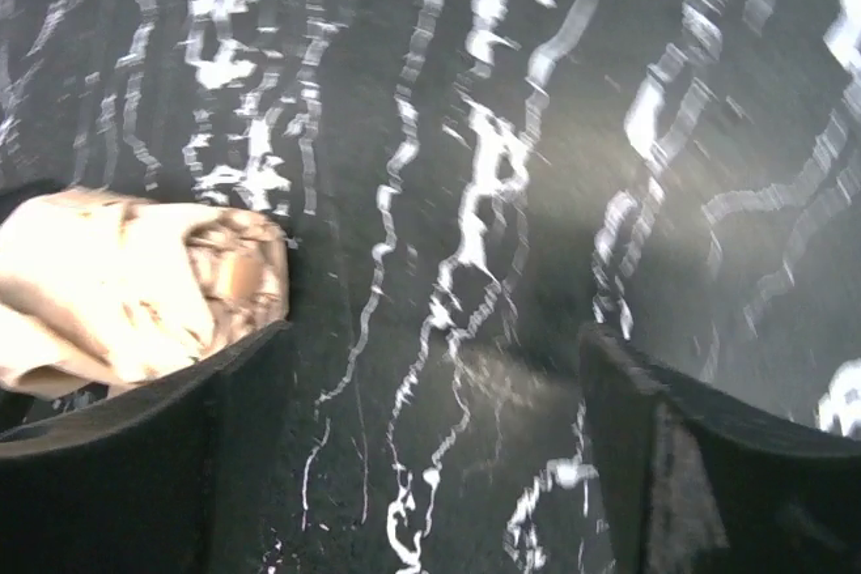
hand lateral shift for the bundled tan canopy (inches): 4.2 to the left
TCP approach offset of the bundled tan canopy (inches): 1.5
